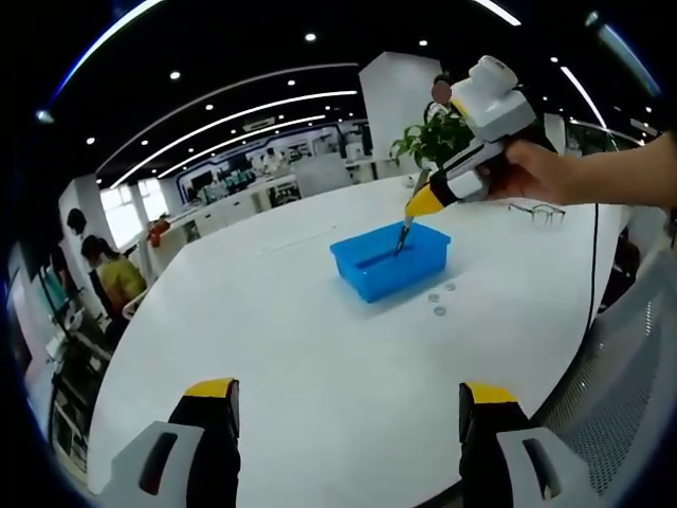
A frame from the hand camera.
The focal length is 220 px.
Prompt: Find the depth of the point at (316, 392). Give it in mm.
Response: About 208 mm from the camera.

Prompt: the depth at the point at (367, 160), in mm?
Response: It's about 2811 mm away.

Prompt: Looking at this photo, what's the depth of the point at (268, 193), in mm?
Response: 4157 mm.

Prompt: What's the distance from my viewpoint to the point at (420, 433), in mm?
Response: I'd estimate 151 mm.

Prompt: Determine the distance from the point at (420, 433) to the point at (316, 392). Give it in mm.
Response: Roughly 112 mm.

Prompt: For the point at (347, 328) and the point at (390, 355), which is farther from the camera?
Response: The point at (347, 328).

